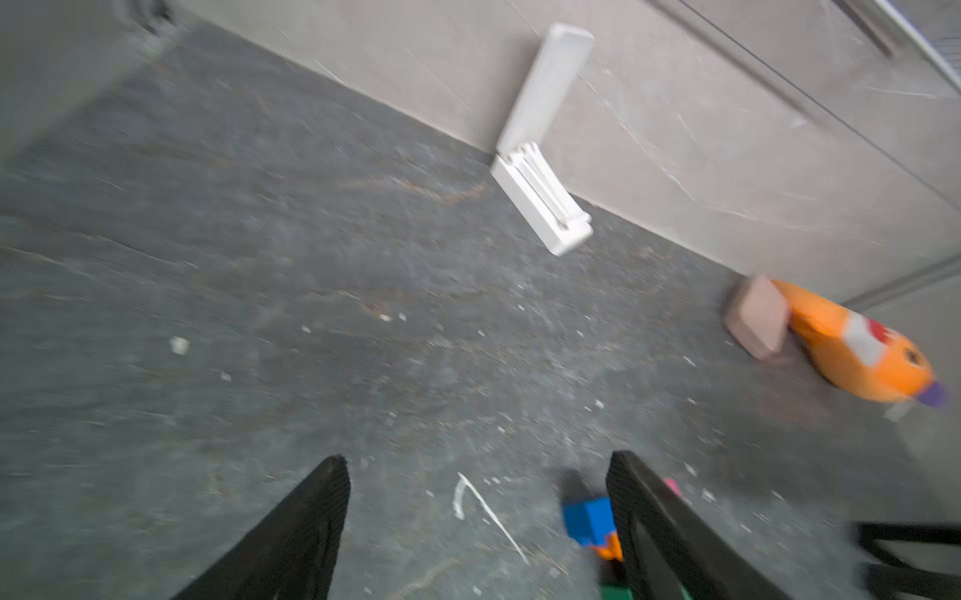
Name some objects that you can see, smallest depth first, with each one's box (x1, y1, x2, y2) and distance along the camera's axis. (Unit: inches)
1. blue toy block: [562, 498, 616, 547], 9.2 in
2. pink block: [725, 276, 789, 360], 19.2 in

